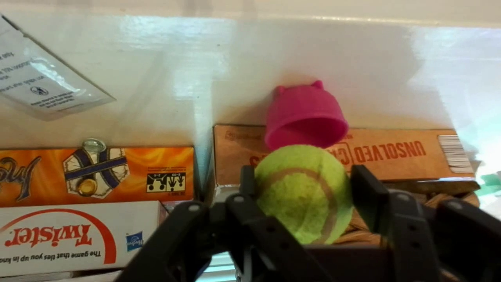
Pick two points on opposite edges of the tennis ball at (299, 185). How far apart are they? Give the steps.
True size ≈ 5.7 cm
Edges: (266, 157), (347, 225)
Size in the image = √((347 − 266)² + (225 − 157)²) = 106 px
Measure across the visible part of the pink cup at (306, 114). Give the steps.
True size ≈ 5.0 cm
Edges: (267, 116), (342, 113)
Size in the image = √((342 − 267)² + (116 − 113)²) = 75 px
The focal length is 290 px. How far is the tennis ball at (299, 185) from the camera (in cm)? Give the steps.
Distance from the camera = focal length × true size ÷ size in the image = 290 × 5.7 ÷ 106 = 15.6 cm
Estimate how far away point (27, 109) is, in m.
0.198
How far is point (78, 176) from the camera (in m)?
0.246
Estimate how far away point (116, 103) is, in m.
0.204
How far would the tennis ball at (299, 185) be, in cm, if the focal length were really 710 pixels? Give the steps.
Distance from the camera = focal length × true size ÷ size in the image = 710 × 5.7 ÷ 106 = 38.2 cm
